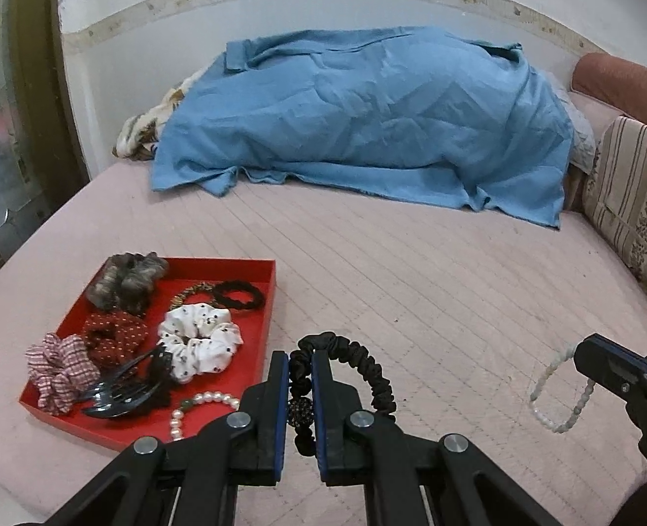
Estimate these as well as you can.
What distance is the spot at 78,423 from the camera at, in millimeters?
182 mm.
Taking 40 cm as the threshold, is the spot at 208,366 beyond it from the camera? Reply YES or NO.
NO.
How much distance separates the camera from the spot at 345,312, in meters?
0.337 m.
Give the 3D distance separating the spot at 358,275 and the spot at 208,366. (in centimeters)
22.3 cm.
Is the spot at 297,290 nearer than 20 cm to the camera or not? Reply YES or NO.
NO.
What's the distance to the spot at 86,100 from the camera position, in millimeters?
799 mm.
